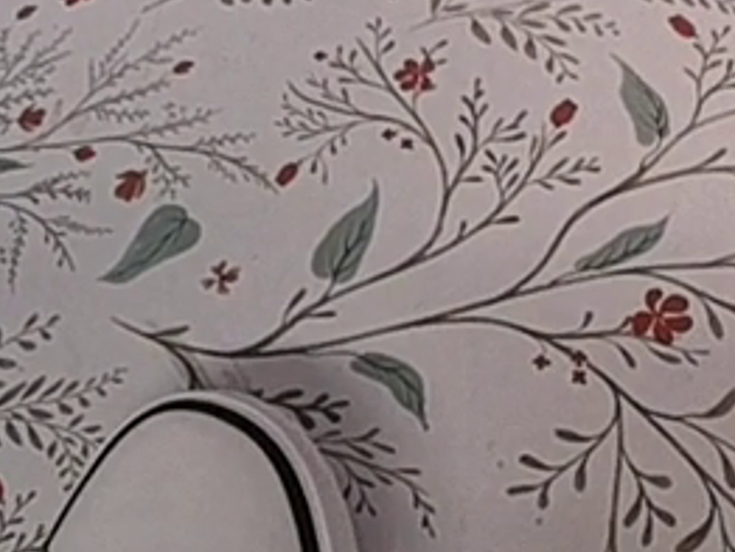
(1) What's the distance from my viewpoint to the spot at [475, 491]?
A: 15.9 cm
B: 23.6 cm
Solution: B
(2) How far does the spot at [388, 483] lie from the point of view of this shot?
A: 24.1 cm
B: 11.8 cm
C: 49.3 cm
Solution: A
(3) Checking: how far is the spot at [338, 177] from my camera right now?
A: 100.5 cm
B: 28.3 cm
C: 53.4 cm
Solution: B
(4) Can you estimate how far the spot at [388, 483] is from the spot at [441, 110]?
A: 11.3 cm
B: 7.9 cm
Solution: A
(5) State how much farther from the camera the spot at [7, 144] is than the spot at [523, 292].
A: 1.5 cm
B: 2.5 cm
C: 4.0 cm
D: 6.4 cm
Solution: D
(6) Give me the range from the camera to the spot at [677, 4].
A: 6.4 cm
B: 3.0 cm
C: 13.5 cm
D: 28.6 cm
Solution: D
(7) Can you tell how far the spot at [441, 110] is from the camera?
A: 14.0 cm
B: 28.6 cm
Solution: B
